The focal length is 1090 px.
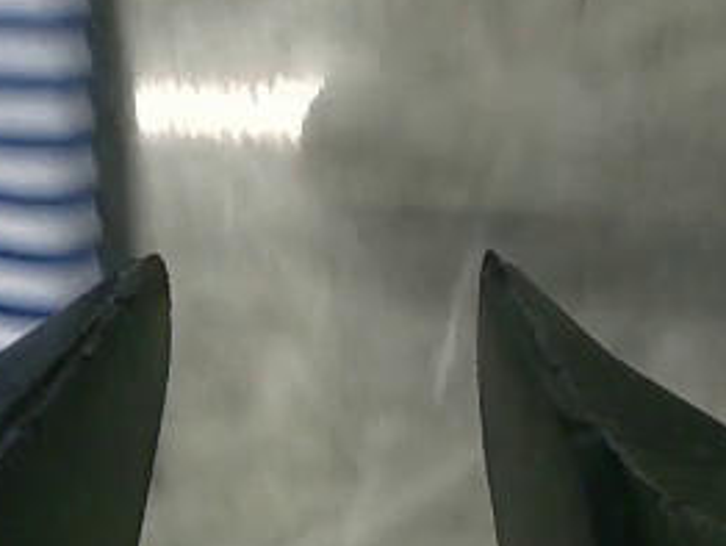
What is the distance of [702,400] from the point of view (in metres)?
0.18

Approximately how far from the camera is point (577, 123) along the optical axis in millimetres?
163

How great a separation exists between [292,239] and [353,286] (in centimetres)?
1.3

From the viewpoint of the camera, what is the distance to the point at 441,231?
17.6 centimetres

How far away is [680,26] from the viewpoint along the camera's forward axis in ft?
0.50

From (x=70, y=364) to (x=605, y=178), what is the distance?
0.297ft

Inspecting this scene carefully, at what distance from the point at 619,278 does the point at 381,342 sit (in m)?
0.04

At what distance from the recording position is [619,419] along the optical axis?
9.2 centimetres

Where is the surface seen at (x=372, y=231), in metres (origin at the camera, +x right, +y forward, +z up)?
(0.002, 0.179, 0.007)

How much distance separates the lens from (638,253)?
0.17 meters

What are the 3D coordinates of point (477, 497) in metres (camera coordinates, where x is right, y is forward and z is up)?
(0.020, 0.194, -0.038)

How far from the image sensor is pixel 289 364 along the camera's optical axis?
19.3 centimetres

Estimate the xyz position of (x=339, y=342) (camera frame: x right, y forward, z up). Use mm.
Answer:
(-4, 189, -11)

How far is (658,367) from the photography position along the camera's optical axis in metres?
0.17

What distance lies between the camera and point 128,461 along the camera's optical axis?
127mm
